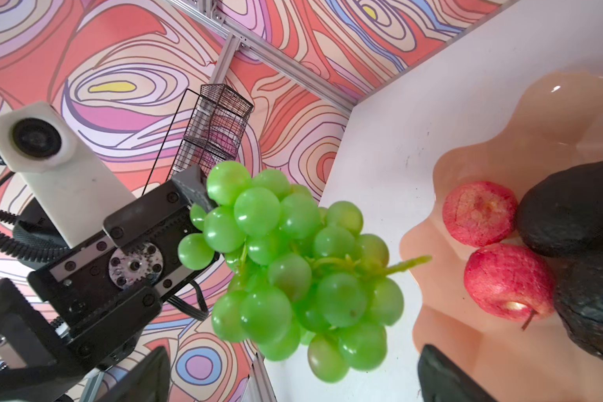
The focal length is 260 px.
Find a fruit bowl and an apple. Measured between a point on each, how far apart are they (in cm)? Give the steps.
Fruit bowl: pixel (582, 118), depth ≈ 20.3 cm
Apple: pixel (481, 204), depth ≈ 22.7 cm
Gap in the image plane ≈ 8.7 cm
Depth gap = 22.7 - 20.3 = 2.4 cm
Total distance = sqrt(gap in the image plane^2 + depth gap^2) = sqrt(8.7^2 + 2.4^2) = 9.0 cm
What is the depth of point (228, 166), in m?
0.12
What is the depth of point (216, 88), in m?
0.60
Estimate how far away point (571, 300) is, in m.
0.16
